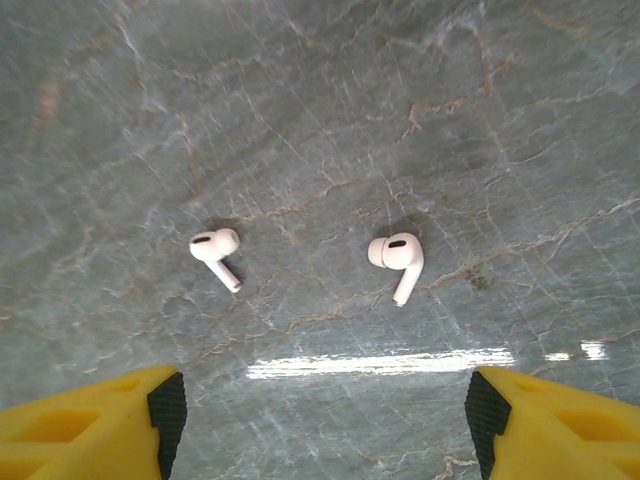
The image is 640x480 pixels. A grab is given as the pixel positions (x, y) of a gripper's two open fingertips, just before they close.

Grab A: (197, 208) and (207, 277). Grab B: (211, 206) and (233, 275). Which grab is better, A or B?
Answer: B

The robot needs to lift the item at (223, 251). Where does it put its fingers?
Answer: [[216, 207], [227, 277]]

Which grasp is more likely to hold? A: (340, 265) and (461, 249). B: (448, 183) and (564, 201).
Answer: A

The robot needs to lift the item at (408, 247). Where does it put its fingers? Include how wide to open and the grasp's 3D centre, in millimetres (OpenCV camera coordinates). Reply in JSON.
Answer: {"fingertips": [[357, 263], [442, 253]], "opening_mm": 37, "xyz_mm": [32, 9, 169]}

